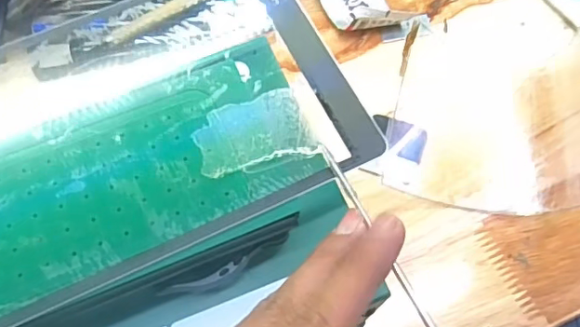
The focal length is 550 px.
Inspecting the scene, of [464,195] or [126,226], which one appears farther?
[464,195]

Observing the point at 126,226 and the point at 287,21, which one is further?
the point at 287,21

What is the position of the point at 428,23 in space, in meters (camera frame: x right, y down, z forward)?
(0.102, -0.103, 0.409)

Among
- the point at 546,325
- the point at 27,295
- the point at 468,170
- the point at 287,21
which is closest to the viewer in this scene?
the point at 27,295

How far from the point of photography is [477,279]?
0.341m

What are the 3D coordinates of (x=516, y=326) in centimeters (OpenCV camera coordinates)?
(13.2, 9.5, 33.1)

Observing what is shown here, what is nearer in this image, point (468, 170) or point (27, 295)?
point (27, 295)

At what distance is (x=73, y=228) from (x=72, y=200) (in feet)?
0.037

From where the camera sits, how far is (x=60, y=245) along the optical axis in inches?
8.04

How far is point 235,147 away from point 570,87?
25.7 centimetres

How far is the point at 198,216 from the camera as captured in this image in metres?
0.209

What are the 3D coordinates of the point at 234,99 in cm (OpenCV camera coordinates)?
(-2.4, -2.7, 23.1)

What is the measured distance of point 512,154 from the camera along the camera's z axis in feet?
1.190

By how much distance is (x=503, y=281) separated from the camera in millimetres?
341

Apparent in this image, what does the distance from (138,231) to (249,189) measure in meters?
0.045

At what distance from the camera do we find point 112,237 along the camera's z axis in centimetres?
20.6

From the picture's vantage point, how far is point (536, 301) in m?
0.336

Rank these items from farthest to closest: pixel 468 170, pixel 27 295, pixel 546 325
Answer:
1. pixel 468 170
2. pixel 546 325
3. pixel 27 295

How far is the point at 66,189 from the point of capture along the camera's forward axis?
21.3 cm

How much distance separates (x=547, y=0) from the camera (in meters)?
0.416

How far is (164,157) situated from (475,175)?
0.730 ft

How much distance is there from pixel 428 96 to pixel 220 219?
0.222m

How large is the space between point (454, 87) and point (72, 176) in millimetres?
271
